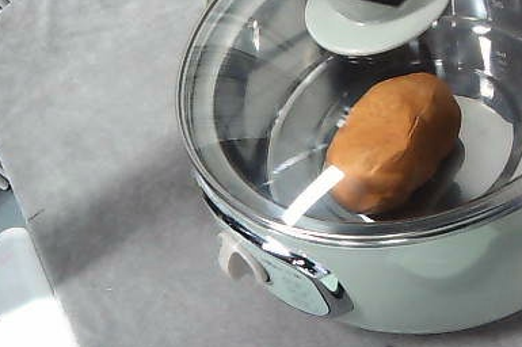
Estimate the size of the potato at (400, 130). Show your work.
Real size ~ 8.8 cm
Edges: (345, 205), (438, 81)
Size in pixels = sqrt((438 - 345)**2 + (205 - 81)**2) = 155 px
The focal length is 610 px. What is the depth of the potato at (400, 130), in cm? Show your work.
Depth = focal length * real size / size in pixels = 610 * 8.8 / 155 = 34.6 cm
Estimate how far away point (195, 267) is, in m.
0.464
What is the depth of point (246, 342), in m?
0.419
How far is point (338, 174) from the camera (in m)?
0.347
